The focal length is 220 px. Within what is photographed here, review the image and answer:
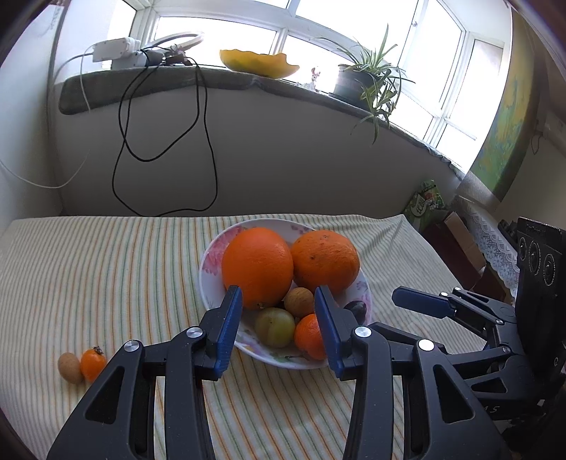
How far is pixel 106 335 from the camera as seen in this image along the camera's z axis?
13.4cm

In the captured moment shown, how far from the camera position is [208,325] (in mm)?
84

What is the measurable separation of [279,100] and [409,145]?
0.47 meters

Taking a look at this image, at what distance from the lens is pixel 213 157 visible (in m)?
0.44

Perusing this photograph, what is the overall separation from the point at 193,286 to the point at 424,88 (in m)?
2.02

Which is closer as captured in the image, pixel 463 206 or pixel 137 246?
pixel 137 246

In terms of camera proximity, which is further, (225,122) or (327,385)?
(225,122)

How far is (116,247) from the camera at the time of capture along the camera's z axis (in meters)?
0.20

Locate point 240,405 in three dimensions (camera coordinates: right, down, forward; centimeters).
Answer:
(-3.0, 13.6, 13.2)

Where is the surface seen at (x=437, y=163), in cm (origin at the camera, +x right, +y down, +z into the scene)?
(64.3, -29.2, 67.2)

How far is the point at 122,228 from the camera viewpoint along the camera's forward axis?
225 millimetres

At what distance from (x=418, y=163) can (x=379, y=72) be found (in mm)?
391

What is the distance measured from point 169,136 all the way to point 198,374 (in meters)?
0.43

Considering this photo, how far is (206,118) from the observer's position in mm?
371

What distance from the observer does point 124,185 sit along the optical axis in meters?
0.39

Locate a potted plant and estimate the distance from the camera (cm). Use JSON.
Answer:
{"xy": [368, 85], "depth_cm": 39.1}

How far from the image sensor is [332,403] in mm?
145

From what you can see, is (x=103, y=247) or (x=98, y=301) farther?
(x=103, y=247)
